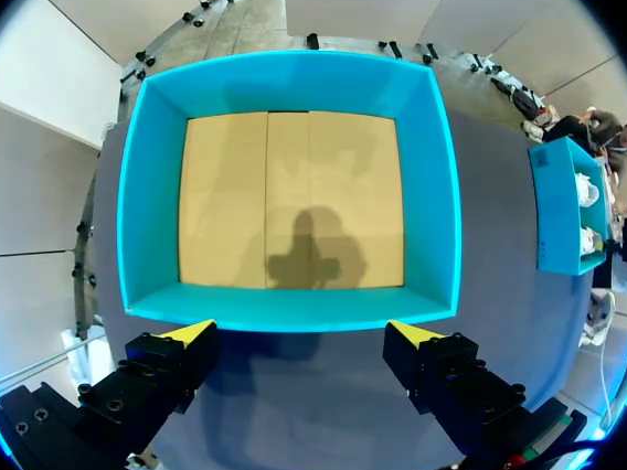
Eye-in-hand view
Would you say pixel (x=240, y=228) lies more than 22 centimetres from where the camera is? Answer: yes
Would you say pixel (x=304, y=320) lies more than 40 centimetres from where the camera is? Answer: no
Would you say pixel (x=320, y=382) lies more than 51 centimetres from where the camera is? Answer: no
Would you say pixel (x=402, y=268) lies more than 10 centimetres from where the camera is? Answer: yes
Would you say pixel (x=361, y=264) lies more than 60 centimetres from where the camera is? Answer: no
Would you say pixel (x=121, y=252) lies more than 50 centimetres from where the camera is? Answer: no
